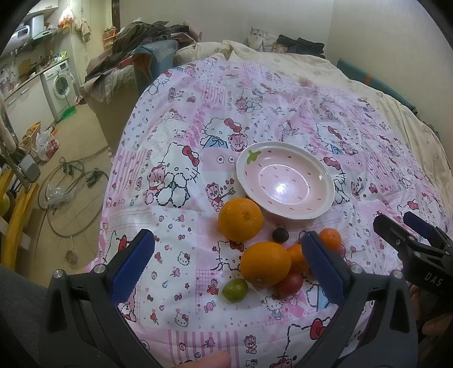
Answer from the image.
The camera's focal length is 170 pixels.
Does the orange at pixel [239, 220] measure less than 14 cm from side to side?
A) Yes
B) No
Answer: A
